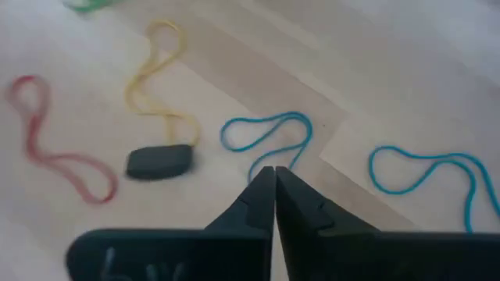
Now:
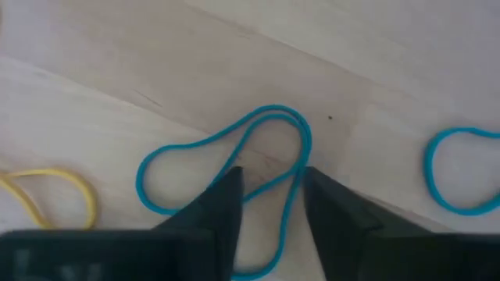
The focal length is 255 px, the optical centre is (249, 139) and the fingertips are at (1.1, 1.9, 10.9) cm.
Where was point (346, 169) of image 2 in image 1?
[327, 152]
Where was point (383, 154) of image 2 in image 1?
[348, 150]
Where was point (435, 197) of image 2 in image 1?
[374, 179]
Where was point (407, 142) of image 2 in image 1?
[361, 147]
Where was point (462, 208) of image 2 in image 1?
[390, 190]
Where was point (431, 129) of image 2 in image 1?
[374, 144]
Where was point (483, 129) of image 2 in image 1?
[404, 149]
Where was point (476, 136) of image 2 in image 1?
[398, 152]
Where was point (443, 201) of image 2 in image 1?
[378, 182]
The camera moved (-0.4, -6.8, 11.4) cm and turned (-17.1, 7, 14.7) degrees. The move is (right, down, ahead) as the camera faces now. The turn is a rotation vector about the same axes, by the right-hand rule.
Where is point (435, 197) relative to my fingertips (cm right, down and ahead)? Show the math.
Match in image 1: (374, 179)
Lens distortion: small
With the camera's turn undone = (374, 179) rotated by (17.1, -7, -14.7) degrees = (335, 75)
Disparity in y = 75 − 197 = -122 px
Pixels from centre = 75 − 139 = -64 px
Depth = (focal length × move down − pixels from centre × move ahead) / disparity = (255 × (-6.8) − (-64) × 11.4) / (-122) = (-1734 − (-729.6)) / (-122) = -1004.4 / (-122) = 8.2 cm
Right of the camera = (x − centre x) × depth / focal length = (435 − 249) × 8.2 / 255 = 6.0 cm
Down from the camera = (y − centre y) × depth / focal length = (197 − 139) × 8.2 / 255 = 1.9 cm
From the fingertips = (right, down, depth) − fingertips = (6.0, 1.9, 8.2) − (1.1, 1.9, 10.9) = (4.9, 0.0, -2.7) cm
Between the fingers? no
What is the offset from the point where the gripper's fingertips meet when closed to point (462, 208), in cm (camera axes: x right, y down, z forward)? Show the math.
Match in image 1: (390, 190)
Lens distortion: small
With the camera's turn undone = (390, 190) rotated by (17.1, -7, -14.7) degrees = (351, 82)
Disparity in y = 82 − 208 = -126 px
Pixels from centre = 82 − 139 = -57 px
Depth = (focal length × move down − pixels from centre × move ahead) / disparity = (255 × (-6.8) − (-57) × 11.4) / (-126) = (-1734 − (-649.8)) / (-126) = -1084.2 / (-126) = 8.6 cm
Right of the camera = (x − centre x) × depth / focal length = (462 − 249) × 8.6 / 255 = 7.2 cm
Down from the camera = (y − centre y) × depth / focal length = (208 − 139) × 8.6 / 255 = 2.3 cm
From the fingertips = (right, down, depth) − fingertips = (7.2, 2.3, 8.6) − (1.1, 1.9, 10.9) = (6.1, 0.4, -2.3) cm
Between the fingers? no
